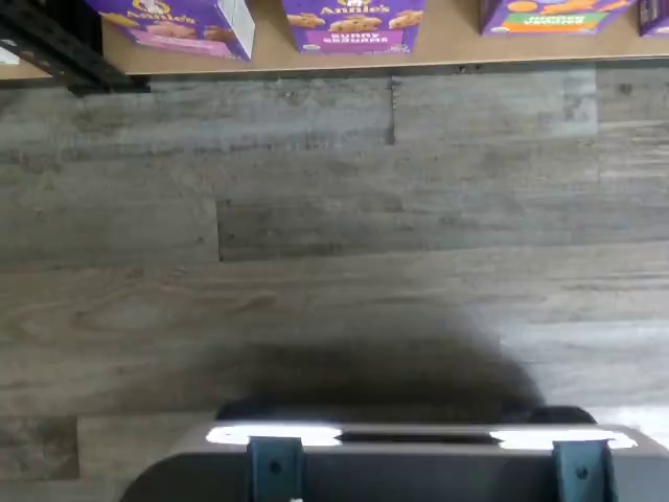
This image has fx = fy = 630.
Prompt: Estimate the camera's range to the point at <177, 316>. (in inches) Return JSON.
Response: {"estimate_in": 33.1}

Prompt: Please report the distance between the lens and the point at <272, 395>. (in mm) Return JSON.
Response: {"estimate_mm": 836}

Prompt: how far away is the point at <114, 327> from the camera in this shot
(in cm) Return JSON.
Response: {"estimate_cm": 84.3}

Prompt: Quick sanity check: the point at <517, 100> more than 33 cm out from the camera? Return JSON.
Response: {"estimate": true}

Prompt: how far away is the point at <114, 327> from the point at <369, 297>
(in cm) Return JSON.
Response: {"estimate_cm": 34.2}

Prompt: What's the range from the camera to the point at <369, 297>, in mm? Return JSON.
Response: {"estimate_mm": 830}

